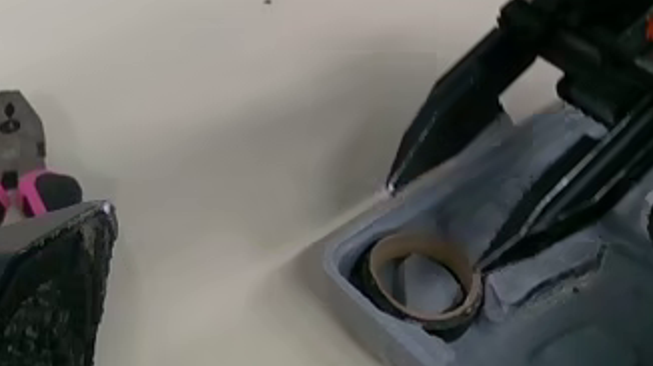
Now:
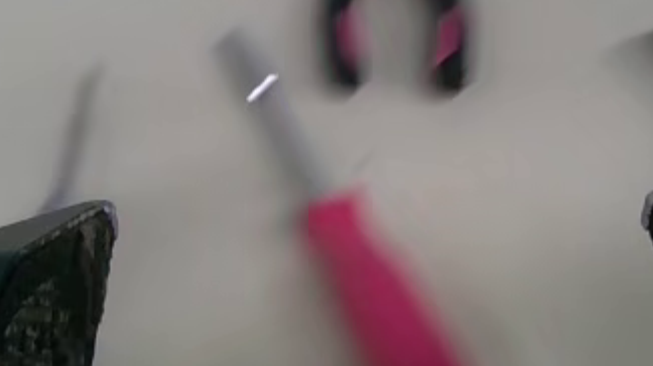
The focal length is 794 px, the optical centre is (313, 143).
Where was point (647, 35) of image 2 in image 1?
[286, 266]
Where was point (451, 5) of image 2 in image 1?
hidden
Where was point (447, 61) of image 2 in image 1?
out of view
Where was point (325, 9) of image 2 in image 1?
out of view
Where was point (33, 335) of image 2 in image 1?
on the gripper
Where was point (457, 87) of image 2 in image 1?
out of view
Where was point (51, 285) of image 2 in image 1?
on the gripper
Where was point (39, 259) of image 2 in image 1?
on the gripper
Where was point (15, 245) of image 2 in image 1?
on the gripper
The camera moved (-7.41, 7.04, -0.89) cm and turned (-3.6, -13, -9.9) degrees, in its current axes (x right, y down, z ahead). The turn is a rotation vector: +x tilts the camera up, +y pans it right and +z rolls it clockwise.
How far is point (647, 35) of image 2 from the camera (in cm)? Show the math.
In image 1: (286, 266)
Lens distortion: small
Corrected for the turn = (286, 266) rotated by (3.6, 13, 9.9) degrees = (450, 226)
Parallax in x = 450 - 647 = -197 px
Pixels from centre = 450 - 313 = 137 px
Depth = (focal length × move right - pixels from centre × move ahead) / parallax = (794 × (-7.41) - 137 × (-0.89)) / (-197) = (-5883.54 - (-121.93)) / (-197) = -5761.61 / (-197) = 29.2 cm
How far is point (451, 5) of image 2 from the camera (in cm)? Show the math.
In image 1: hidden, so can't triangulate
Estimated depth ≈ 27.5 cm
